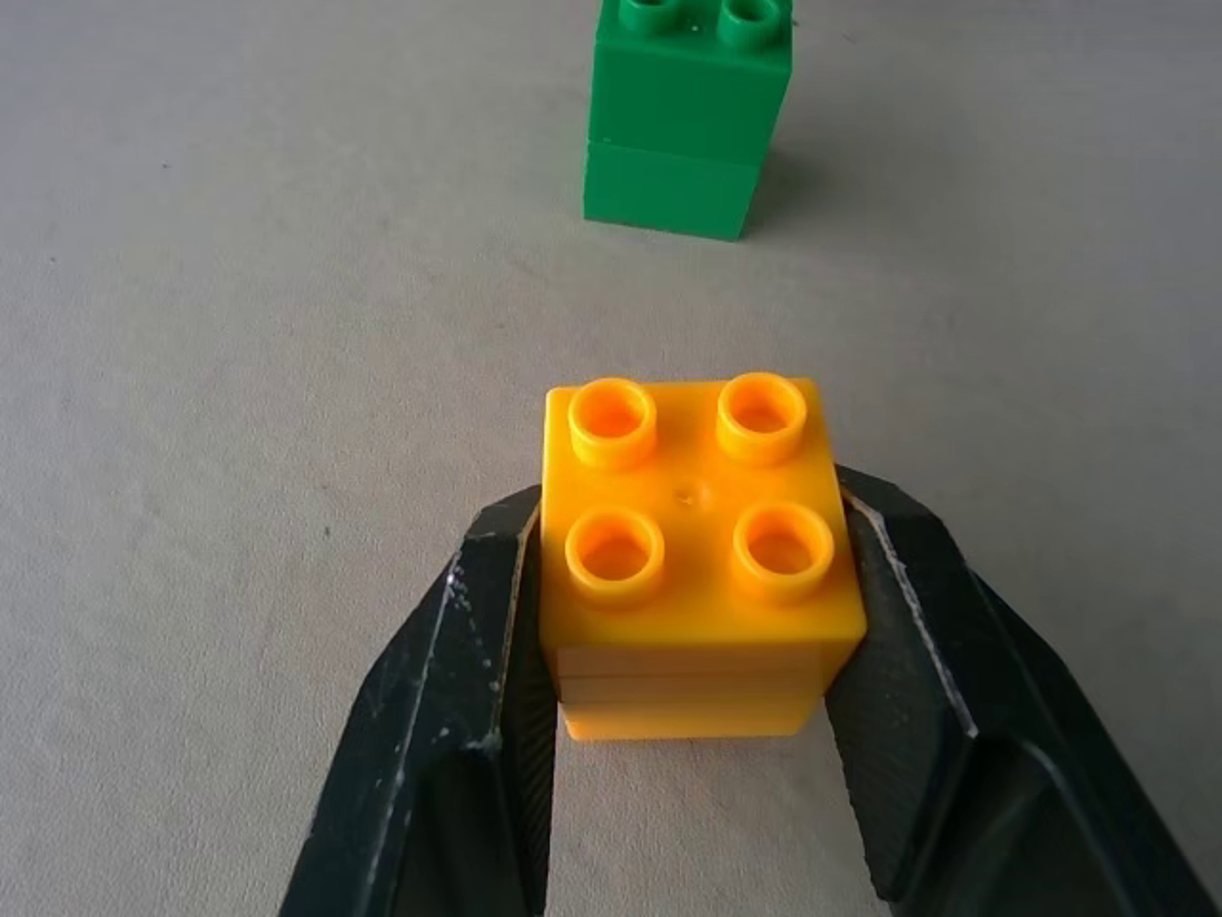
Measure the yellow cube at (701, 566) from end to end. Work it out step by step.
Physical size ~ 4.3 cm
Endpoints: (696, 382), (706, 736)
Apparent size = sqrt((706 - 696)**2 + (736 - 382)**2) = 354 px
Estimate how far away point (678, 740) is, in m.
0.109
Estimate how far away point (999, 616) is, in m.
0.064
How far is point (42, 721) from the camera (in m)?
0.111
